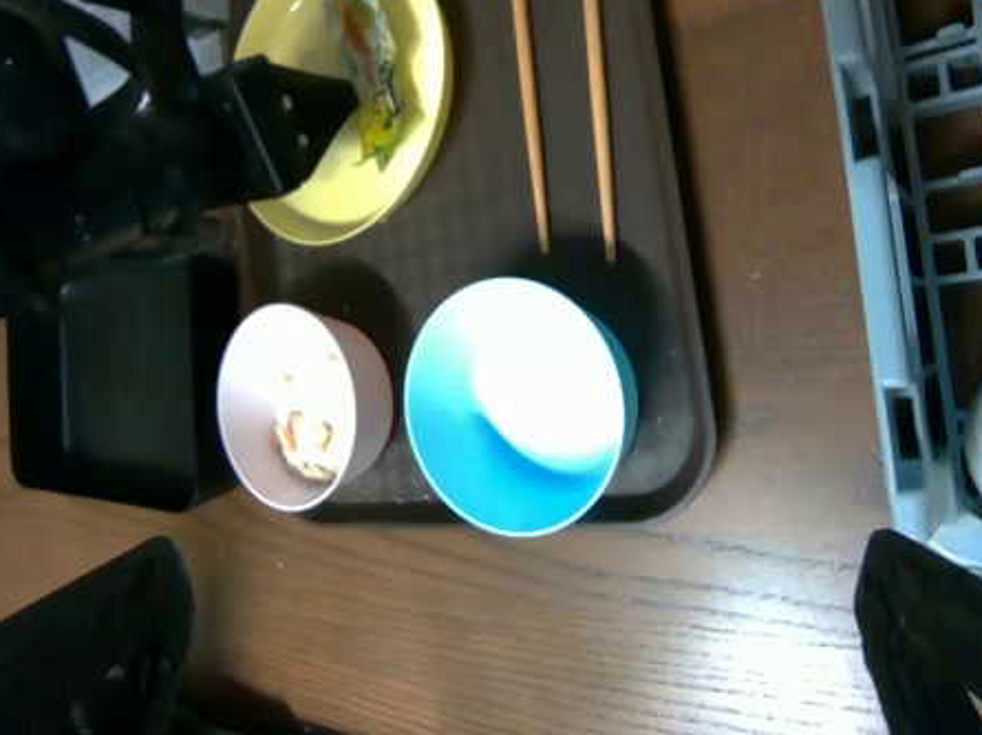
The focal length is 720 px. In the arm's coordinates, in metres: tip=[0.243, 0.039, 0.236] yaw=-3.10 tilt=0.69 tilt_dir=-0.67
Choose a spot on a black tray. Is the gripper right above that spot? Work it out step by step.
Black tray: at (455, 239)
Spot straight below the gripper: (822, 419)
Gap right in the image ≈ -0.191 m
Gap up in the image ≈ 0.089 m
Image right, in the arm's axes = (cos(yaw), sin(yaw)) = (cos(-3.10), sin(-3.10)) = (-0.999, -0.042)
Image up, in the arm's axes = (-sin(yaw), cos(yaw)) = (0.042, -0.999)
Move = gap right * image right + gap up * image up = -0.191 * (-0.999, -0.042) + 0.089 * (0.042, -0.999) = (0.195, -0.081) m
New position = tip + move = (0.243, 0.039) + (0.195, -0.081) = (0.438, -0.042) m
Length of the move = sqrt(0.195^2 + (-0.081)^2) = 0.211 m
Lined up (within 0.02 m)? 0.211 >= 0.02, so no
